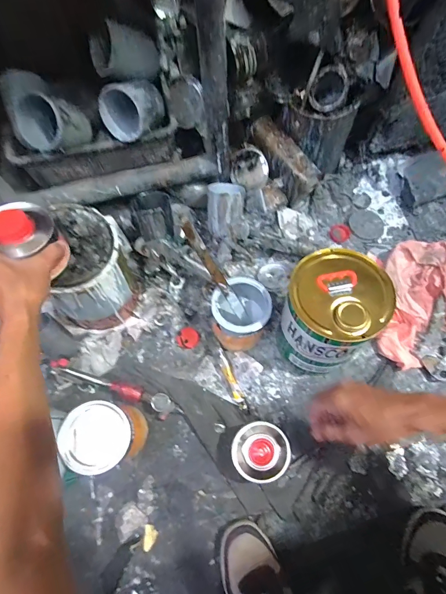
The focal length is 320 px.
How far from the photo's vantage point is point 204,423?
2.029 ft

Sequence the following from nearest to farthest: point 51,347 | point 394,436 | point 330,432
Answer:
point 394,436, point 330,432, point 51,347

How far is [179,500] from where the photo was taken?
575mm

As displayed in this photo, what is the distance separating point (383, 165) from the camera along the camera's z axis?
834 mm

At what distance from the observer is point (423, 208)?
798mm

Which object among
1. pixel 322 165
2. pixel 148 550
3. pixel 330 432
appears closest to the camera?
pixel 330 432

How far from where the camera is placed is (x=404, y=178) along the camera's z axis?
80.4 cm

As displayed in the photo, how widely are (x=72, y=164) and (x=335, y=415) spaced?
2.153ft

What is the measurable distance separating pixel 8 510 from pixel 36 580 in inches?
2.20

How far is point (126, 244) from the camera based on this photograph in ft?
2.576

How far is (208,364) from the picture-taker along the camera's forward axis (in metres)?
0.668

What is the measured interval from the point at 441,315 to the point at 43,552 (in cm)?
74.2

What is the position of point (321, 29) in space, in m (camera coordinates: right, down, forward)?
(0.171, -0.458, 0.594)

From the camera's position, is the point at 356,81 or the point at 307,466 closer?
the point at 307,466

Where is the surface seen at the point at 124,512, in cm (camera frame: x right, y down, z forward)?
(-17.9, 39.5, 56.7)

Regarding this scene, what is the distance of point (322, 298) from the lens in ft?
1.658

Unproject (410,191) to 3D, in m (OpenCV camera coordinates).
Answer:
(0.460, -0.253, 0.802)

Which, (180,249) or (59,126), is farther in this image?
(180,249)

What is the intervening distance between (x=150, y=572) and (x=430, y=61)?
1.067 meters

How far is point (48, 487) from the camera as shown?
28.4 centimetres

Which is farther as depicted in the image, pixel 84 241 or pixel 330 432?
pixel 84 241

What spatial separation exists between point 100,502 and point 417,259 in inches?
31.84

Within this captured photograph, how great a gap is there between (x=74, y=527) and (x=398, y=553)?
580 millimetres
